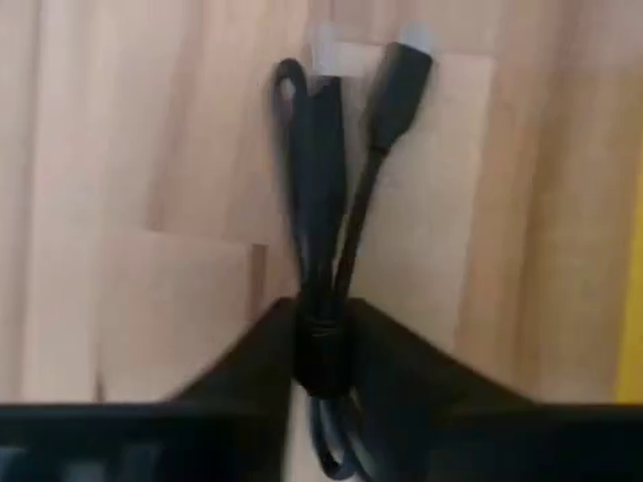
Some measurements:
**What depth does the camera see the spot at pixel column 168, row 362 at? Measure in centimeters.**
Relative to the camera, the spot at pixel column 168, row 362 sits at a depth of 10.8 cm.

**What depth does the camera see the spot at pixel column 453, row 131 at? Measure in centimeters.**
Relative to the camera, the spot at pixel column 453, row 131 sits at a depth of 10.0 cm.

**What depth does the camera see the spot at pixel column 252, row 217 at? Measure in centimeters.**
Relative to the camera, the spot at pixel column 252, row 217 sits at a depth of 10.1 cm.

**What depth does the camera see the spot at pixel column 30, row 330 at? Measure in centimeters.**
Relative to the camera, the spot at pixel column 30, row 330 sits at a depth of 10.7 cm.

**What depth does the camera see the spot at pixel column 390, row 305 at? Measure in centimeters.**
Relative to the camera, the spot at pixel column 390, row 305 sits at a depth of 10.3 cm.

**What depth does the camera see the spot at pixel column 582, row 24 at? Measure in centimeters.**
Relative to the camera, the spot at pixel column 582, row 24 sits at a depth of 10.2 cm.

